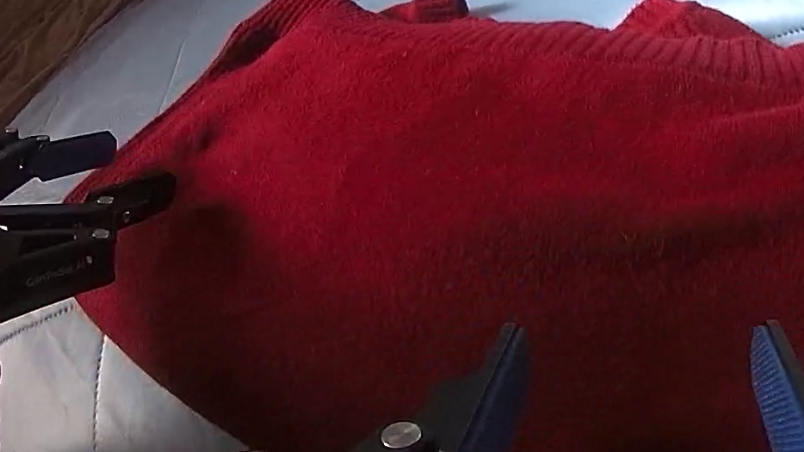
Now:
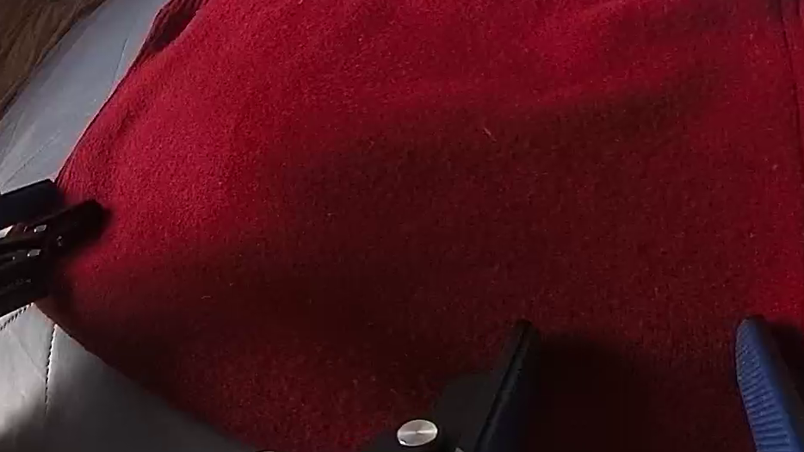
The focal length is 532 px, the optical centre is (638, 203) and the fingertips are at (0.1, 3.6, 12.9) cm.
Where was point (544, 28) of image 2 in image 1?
[663, 134]
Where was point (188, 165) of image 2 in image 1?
[282, 205]
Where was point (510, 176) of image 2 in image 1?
[640, 276]
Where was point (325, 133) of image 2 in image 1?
[445, 205]
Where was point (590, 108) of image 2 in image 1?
[716, 221]
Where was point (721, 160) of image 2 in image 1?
out of view
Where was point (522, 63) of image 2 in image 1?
[645, 166]
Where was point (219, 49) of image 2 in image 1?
[313, 87]
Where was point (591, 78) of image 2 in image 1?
[713, 192]
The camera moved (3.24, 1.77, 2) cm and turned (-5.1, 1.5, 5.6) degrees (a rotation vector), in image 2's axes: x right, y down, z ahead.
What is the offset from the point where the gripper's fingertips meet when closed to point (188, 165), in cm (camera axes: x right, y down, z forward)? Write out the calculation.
Same point in image 1: (282, 205)
Lens distortion: too large to triangulate
Depth by eye ≈ 14.5 cm
Right of the camera ≈ -16.8 cm
Down from the camera ≈ -1.4 cm
Offset = (right, down, depth) - fingertips = (-16.8, -1.4, 14.5) - (0.1, 3.6, 12.9) = (-16.9, -5.0, 1.6) cm
If I closed now, would that point be between the fingertips? no
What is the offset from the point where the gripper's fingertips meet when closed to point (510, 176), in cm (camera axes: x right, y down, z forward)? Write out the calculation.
Same point in image 1: (640, 276)
Lens distortion: small
With the camera's turn undone = (640, 276) rotated by (5.1, -1.5, -5.6) degrees = (631, 228)
Shift in x = 631 - 510 = 121 px
Pixels from centre = 631 - 638 = -7 px
Depth = (focal length * move right - pixels from centre * move ahead) / shift = (532 * 3.24 - (-7) * 2) / 121 = (1723.68 - (-14)) / 121 = 1737.68 / 121 = 14.4 cm
Right of the camera = (x - centre x) * depth / focal length = (510 - 638) * 14.4 / 532 = -3.5 cm
Down from the camera = (y - centre y) * depth / focal length = (176 - 203) * 14.4 / 532 = -0.7 cm
Offset = (right, down, depth) - fingertips = (-3.5, -0.7, 14.4) - (0.1, 3.6, 12.9) = (-3.6, -4.3, 1.5) cm
If I closed now, would that point be between the fingertips? no
